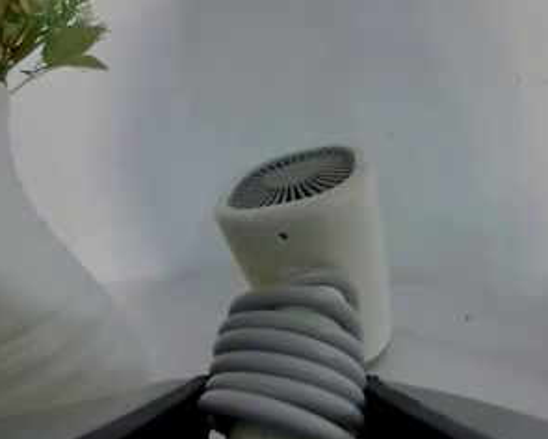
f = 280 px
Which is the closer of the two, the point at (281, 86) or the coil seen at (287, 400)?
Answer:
coil seen at (287, 400)
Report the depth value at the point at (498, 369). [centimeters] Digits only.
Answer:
11.6
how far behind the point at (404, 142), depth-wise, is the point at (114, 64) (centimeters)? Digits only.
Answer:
6.0
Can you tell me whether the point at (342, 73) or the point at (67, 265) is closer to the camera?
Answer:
point at (342, 73)
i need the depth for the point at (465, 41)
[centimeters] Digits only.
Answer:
22.8
